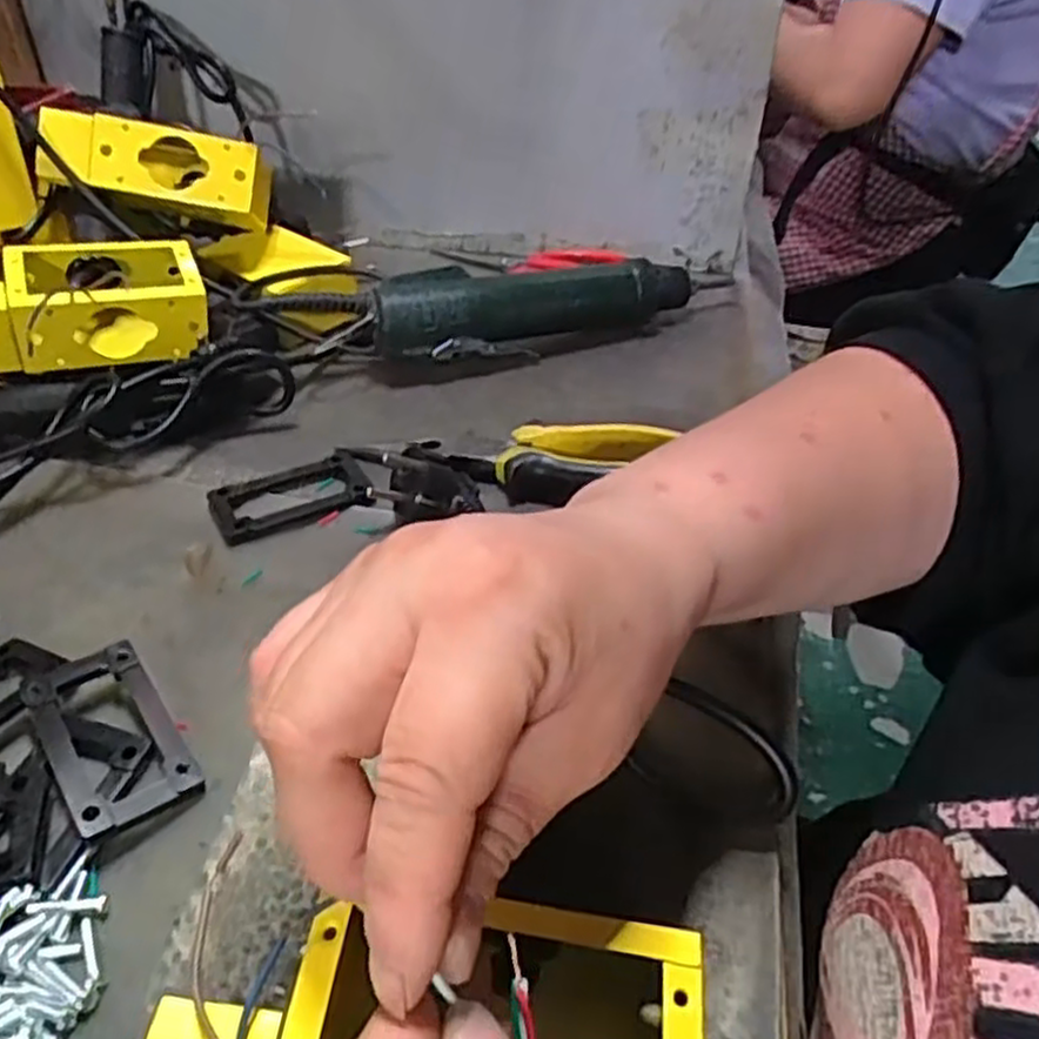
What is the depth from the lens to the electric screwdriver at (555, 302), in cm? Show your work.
Edges: (373, 331), (698, 281)
Physical span across the view ~ 20.7 cm
Apparent span = sqrt((698 - 373)**2 + (331 - 281)**2) = 329 px
Focal length ~ 840 px
Distance from the camera = focal length * physical span / apparent span = 840 * 20.7 / 329 = 52.9 cm
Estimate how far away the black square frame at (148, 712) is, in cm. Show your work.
Edges: (70, 660), (147, 818)
Physical span across the view ~ 6.3 cm
Apparent span = sqrt((147 - 70)**2 + (818 - 660)**2) = 176 px
Distance from the camera = focal length * physical span / apparent span = 840 * 6.3 / 176 = 30.1 cm
